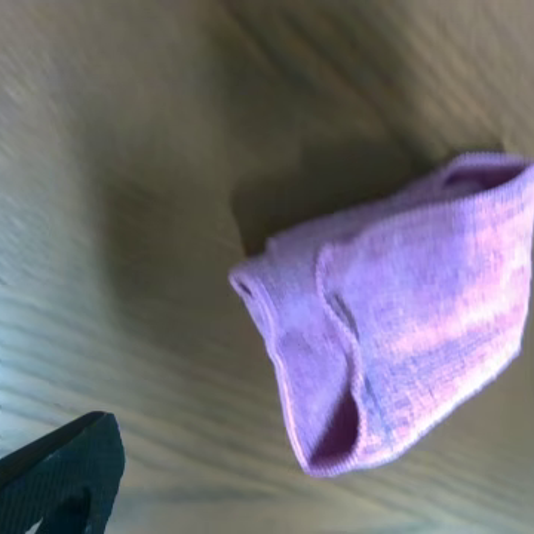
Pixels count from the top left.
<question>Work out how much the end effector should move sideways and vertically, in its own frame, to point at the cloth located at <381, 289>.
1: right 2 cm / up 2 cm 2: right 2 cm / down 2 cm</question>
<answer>2</answer>
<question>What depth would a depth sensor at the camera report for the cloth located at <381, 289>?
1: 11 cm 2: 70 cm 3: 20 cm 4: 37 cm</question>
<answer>3</answer>
